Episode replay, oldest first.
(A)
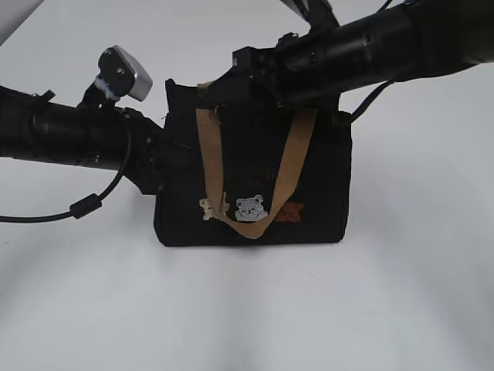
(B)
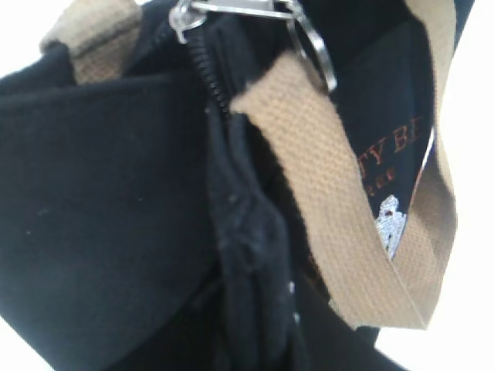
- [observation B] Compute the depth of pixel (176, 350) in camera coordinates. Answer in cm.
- About 6.7 centimetres.
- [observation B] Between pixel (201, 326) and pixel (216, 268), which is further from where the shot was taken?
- Pixel (216, 268).
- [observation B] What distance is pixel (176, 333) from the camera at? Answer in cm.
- About 7.2 centimetres.
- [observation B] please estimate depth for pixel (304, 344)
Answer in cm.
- About 6.9 centimetres.
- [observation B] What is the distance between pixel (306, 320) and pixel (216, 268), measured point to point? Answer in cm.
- About 3.1 centimetres.
